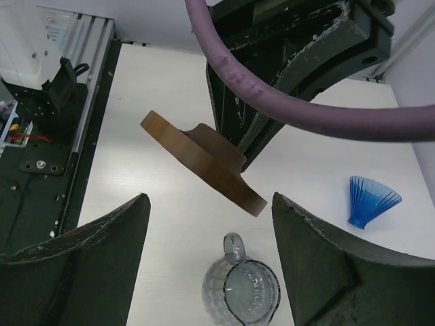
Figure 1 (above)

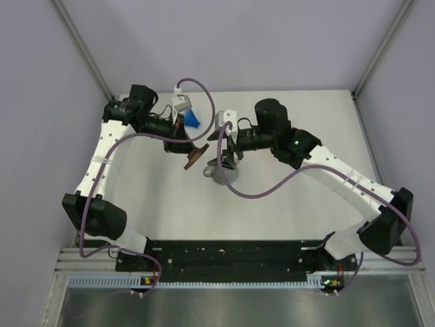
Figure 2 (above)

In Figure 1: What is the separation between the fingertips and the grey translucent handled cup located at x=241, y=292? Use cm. 32.9 cm.
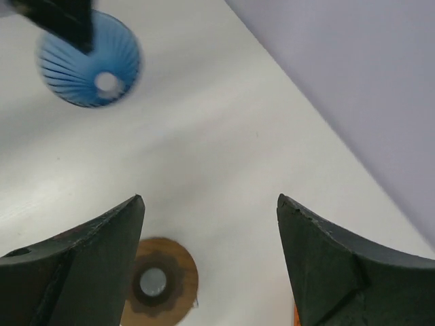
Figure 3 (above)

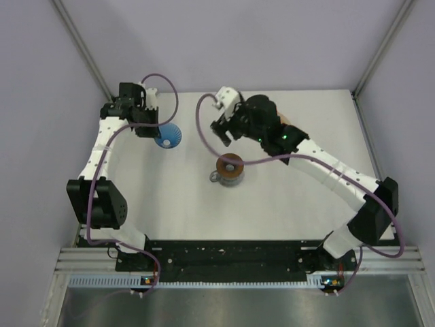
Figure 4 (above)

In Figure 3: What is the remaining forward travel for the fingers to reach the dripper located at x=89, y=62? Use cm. 18.3 cm.
